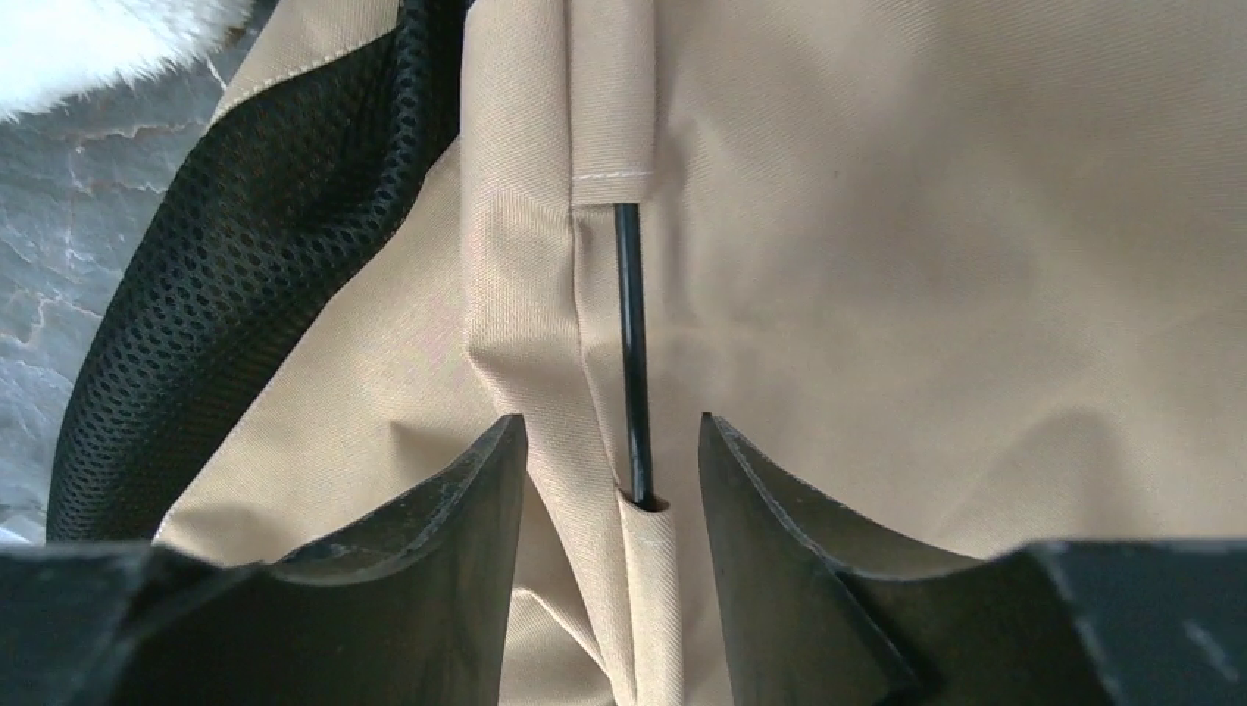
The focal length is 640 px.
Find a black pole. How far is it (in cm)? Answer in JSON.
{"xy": [631, 346], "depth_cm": 16.0}
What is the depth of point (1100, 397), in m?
0.168
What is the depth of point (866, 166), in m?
0.168
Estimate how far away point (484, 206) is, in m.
0.150
